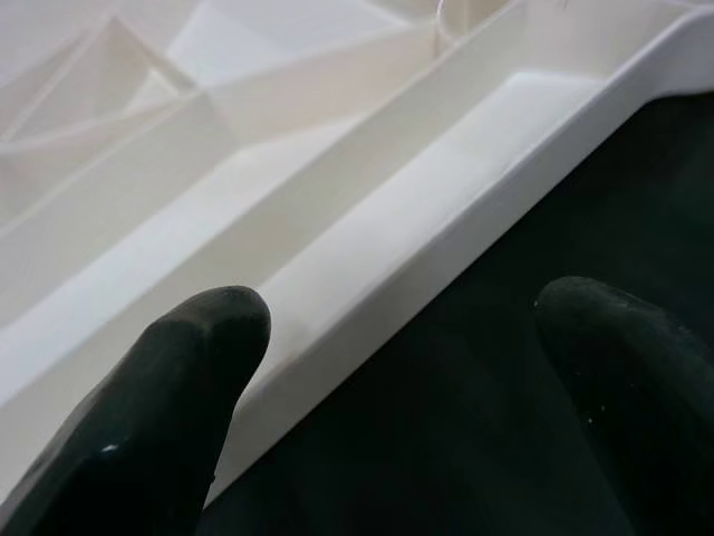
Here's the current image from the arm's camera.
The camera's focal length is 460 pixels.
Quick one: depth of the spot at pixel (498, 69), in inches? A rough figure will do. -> Approximately 7 inches
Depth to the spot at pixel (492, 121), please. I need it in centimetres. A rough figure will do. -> Approximately 18 centimetres
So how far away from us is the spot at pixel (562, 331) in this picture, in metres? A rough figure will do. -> Approximately 0.09 metres
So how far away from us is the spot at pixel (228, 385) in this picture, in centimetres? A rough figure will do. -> Approximately 7 centimetres
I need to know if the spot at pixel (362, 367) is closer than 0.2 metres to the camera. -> Yes
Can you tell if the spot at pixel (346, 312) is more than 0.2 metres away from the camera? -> No
